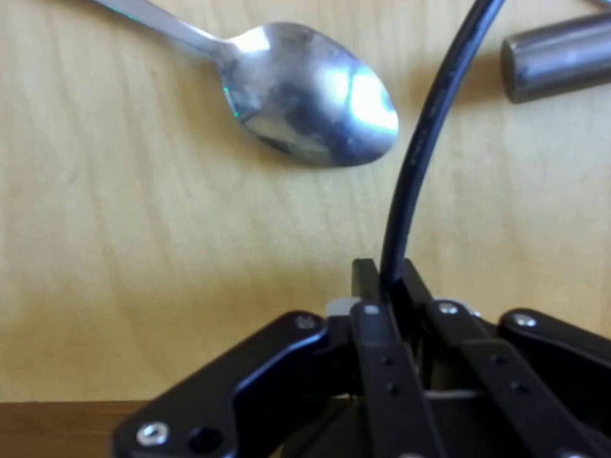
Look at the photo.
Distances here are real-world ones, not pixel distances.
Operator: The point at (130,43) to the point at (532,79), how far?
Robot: 140 millimeters
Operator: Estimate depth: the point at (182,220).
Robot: 186 millimeters
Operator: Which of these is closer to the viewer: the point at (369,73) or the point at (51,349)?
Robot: the point at (369,73)
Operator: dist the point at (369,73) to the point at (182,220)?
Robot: 91 millimeters
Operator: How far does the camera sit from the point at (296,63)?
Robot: 156 millimeters
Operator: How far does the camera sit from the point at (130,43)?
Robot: 170 millimeters
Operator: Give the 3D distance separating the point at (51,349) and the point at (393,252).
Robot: 157 millimeters
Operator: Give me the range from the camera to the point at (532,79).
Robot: 154 millimeters
